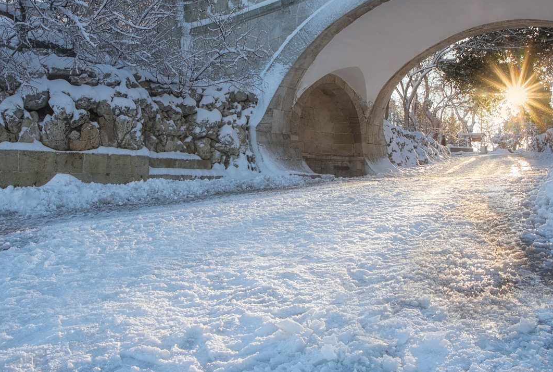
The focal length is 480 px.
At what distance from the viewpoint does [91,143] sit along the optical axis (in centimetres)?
639

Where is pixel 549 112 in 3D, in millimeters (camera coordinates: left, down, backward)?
(-13009, -3515, -21665)

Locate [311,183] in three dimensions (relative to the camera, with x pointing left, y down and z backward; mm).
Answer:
(-604, -69, -8037)

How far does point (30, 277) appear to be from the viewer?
2.61 m

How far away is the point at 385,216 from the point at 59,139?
426 centimetres

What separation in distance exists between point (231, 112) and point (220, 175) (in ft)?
4.51

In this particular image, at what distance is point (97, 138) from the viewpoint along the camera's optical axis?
6.45 metres

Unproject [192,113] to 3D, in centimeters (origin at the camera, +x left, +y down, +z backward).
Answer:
(137, -124, -813)

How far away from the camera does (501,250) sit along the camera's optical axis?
8.95 feet

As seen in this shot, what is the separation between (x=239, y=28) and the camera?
957 centimetres

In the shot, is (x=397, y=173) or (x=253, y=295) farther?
(x=397, y=173)

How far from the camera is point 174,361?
1.60 m

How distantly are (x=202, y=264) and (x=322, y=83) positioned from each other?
26.3 feet

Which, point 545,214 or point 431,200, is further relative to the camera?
point 431,200

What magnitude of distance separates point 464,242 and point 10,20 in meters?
6.33

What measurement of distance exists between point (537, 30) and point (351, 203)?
1079 cm

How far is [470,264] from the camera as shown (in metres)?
2.47

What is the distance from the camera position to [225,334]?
1.76 m

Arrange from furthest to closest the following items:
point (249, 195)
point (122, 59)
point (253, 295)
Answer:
point (122, 59) > point (249, 195) > point (253, 295)

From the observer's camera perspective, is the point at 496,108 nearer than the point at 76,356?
No

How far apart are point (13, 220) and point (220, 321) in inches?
129

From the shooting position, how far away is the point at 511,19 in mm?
8468

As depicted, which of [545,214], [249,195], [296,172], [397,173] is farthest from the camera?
[397,173]
